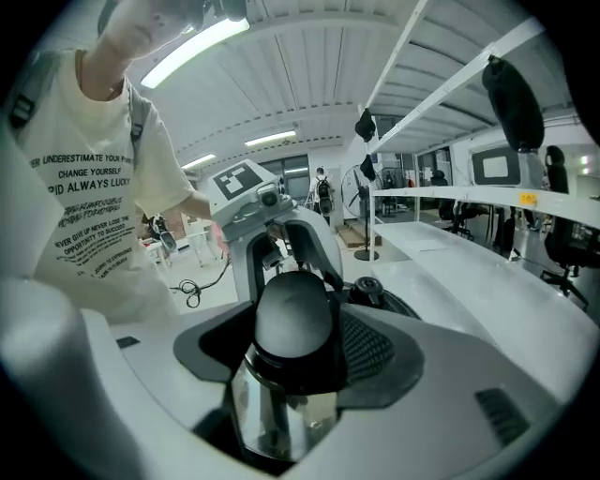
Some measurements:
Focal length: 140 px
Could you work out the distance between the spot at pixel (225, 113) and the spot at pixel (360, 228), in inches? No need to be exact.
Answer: 153 inches
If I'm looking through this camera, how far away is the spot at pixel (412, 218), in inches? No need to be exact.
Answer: 130 inches
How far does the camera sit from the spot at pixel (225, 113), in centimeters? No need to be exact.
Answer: 207 centimeters
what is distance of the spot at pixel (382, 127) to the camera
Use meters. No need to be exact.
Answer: 3.80 meters
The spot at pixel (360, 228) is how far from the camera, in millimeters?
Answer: 3337 millimeters
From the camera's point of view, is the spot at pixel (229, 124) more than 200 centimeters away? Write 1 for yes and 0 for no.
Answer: 1
